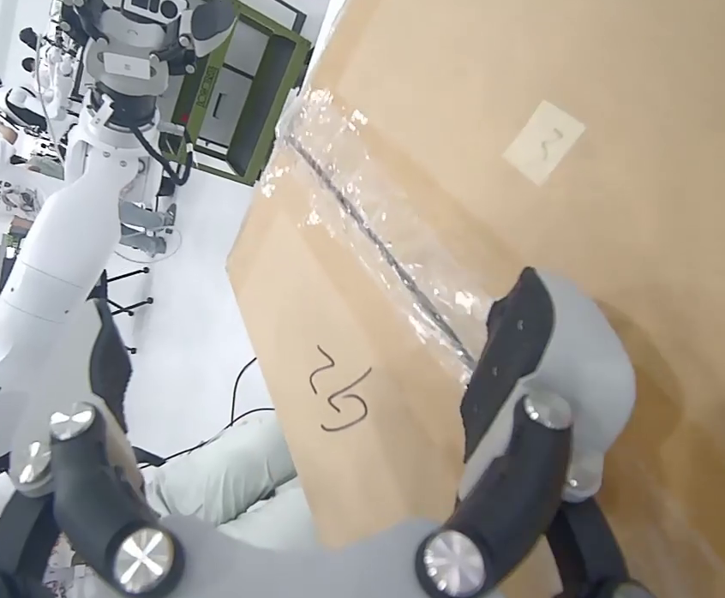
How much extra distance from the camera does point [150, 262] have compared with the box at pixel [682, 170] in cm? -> Approx. 323.3cm
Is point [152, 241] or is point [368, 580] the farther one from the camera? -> Point [152, 241]
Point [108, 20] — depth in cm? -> Approx. 31.3cm
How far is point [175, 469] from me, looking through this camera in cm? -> Approx. 85.4cm
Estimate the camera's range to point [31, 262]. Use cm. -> Approx. 38.0cm
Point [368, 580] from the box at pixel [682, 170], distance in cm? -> Approx. 12.0cm
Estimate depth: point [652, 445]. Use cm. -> Approx. 10.0cm
